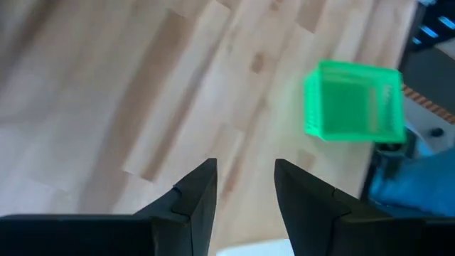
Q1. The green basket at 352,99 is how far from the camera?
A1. Maybe 40.1 cm.

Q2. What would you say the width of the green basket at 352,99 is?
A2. Roughly 15.3 cm.

